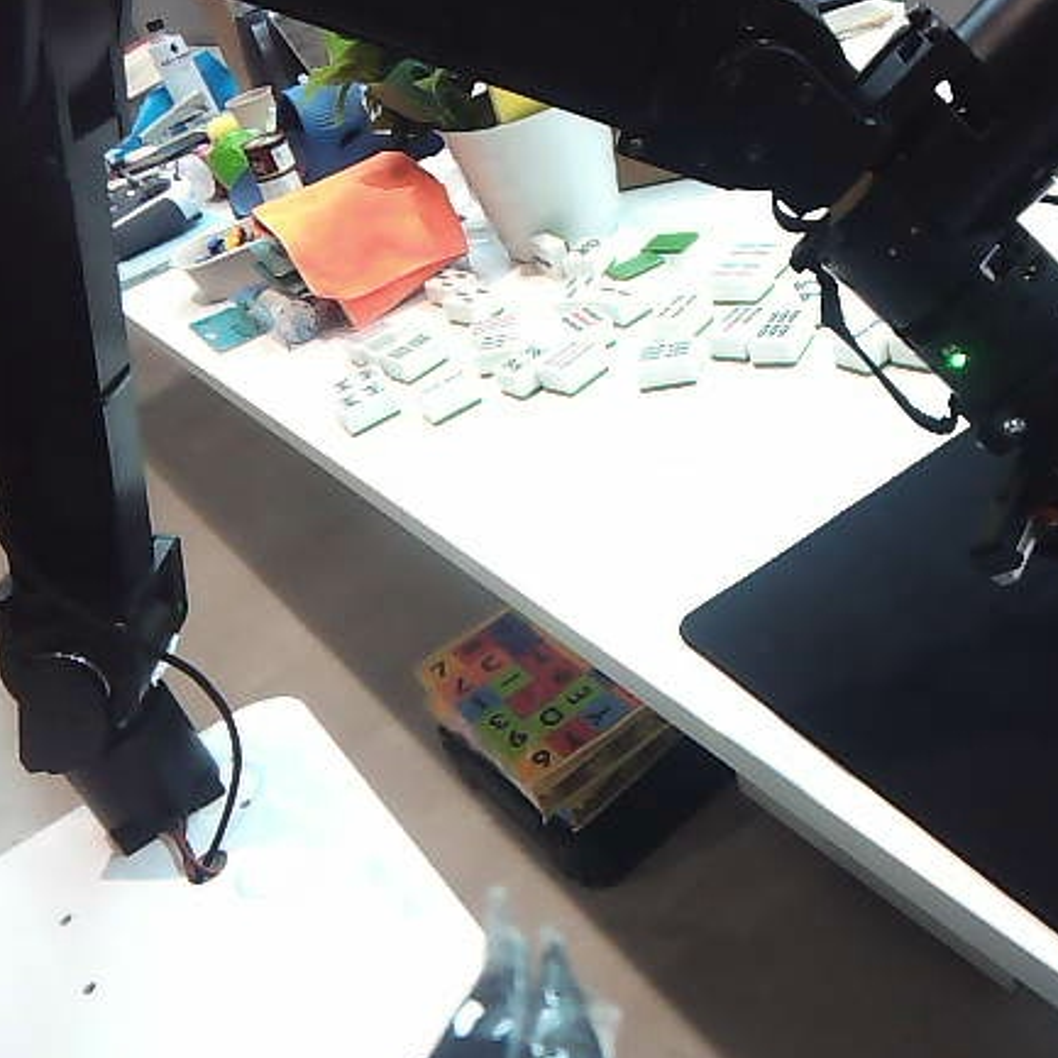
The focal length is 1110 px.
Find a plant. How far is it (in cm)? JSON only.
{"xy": [409, 94], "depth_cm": 96.0}
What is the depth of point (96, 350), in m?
0.431
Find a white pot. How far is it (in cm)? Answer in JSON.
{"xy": [538, 169], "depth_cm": 98.6}
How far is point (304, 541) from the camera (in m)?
2.232
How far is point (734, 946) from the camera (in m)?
1.253
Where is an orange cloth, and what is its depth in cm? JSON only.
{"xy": [365, 230], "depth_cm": 102.2}
